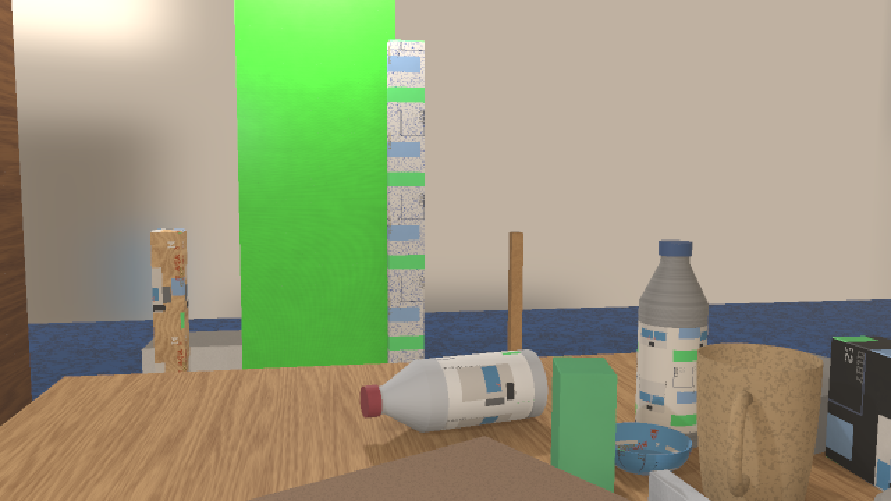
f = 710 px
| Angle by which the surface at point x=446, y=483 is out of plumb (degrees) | 90 degrees |
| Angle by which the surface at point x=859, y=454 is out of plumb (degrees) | 0 degrees |
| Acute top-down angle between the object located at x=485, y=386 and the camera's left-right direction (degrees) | 22 degrees |
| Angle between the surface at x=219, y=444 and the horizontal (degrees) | 0 degrees |
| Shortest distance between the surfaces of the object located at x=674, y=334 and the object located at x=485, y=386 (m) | 0.084 metres |
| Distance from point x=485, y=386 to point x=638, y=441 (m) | 0.148 metres |
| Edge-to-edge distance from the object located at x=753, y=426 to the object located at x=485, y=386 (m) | 0.167 metres |
